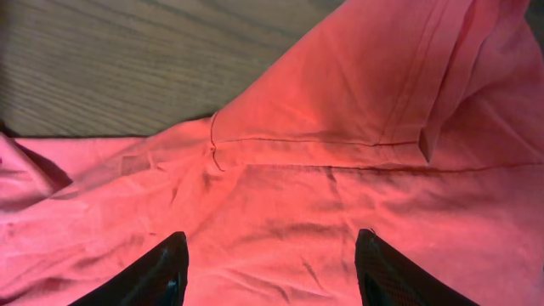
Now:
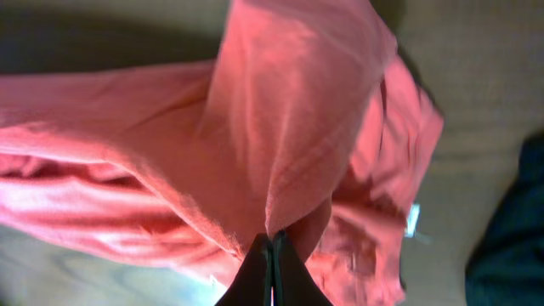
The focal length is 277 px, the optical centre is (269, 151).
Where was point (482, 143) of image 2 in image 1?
out of view
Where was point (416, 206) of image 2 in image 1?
out of view
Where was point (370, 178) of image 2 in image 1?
out of view
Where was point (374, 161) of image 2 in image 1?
out of view
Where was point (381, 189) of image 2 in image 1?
out of view
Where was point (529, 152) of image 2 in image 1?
out of view
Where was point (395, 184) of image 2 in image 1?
out of view
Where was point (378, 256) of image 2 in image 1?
out of view
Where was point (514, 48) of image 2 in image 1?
out of view
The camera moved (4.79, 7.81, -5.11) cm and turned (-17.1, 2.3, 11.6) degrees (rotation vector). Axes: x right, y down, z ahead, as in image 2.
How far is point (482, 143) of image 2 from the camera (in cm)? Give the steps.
Same point in image 1: out of view, so can't triangulate
Depth ≈ 23.4 cm
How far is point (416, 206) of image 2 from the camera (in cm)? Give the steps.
Same point in image 1: out of view, so can't triangulate
Depth ≈ 26.3 cm
